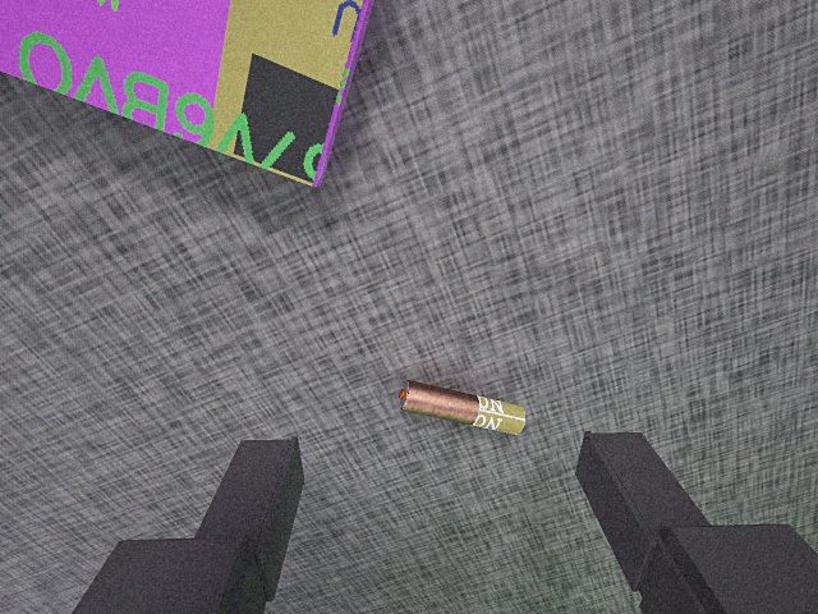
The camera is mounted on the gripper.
Should the end effector go left or right so it's aligned with the point at x=592, y=308?
[A] left
[B] right
-> B
quick check: the point at x=513, y=287 left or right of the tool tip
[A] left
[B] right
-> B
I'm trying to aim at the point at x=747, y=122 — tell me the sideways and up/down shift.
[A] 84mm right; 81mm down
[B] 84mm left; 81mm down
[C] 84mm left; 81mm up
[D] 84mm right; 81mm up
-> D
How far forward is the battery, measured from the fingertips along where the gripper points?
[A] 28mm
[B] 50mm
[C] 16mm
-> A
Where does the battery sit laterally compared with the fingertips?
-> 10mm right.
What's the approach distance from the fingertips to the point at x=592, y=308?
[A] 23mm
[B] 38mm
-> B
Approach-axis distance from fingertips to the point at x=747, y=122, please.
[A] 11mm
[B] 38mm
[C] 20mm
-> B
Still short of the point at x=513, y=287 after the jaws advance 20mm straight ahead?
[A] Yes
[B] No
-> A
